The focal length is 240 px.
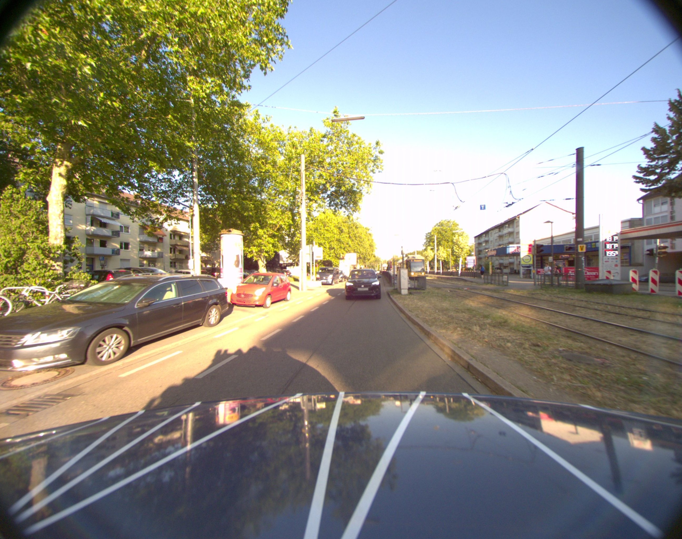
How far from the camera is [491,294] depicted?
14.4 meters

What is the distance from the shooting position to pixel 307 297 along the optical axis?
49.6ft

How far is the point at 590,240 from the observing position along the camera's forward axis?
39216 millimetres

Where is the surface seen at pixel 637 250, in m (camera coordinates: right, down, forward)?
(43.31, -3.11, 35.16)

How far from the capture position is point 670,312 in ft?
26.0

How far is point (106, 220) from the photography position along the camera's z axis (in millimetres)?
34245

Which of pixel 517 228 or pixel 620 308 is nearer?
pixel 620 308

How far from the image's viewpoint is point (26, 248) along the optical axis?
27.4 ft

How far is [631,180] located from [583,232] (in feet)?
157

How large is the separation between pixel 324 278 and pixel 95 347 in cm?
2065

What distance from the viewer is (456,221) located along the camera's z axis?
7514cm

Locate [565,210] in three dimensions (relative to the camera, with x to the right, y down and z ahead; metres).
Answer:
(55.24, -15.26, 59.36)

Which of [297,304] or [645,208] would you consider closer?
[297,304]

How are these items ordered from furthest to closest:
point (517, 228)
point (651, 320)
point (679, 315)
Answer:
point (517, 228) > point (679, 315) > point (651, 320)

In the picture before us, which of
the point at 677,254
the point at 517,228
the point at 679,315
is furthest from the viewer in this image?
the point at 517,228

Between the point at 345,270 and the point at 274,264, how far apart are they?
29178mm

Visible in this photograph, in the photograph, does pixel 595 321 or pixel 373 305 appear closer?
pixel 595 321

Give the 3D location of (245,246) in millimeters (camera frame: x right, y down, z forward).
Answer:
(-8574, -2226, 21212)

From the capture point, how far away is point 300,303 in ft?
41.7

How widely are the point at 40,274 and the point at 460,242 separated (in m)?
37.9

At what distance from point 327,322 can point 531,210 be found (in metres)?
74.3

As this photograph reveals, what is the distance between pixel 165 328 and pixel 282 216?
1855cm

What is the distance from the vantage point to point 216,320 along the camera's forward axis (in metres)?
6.95
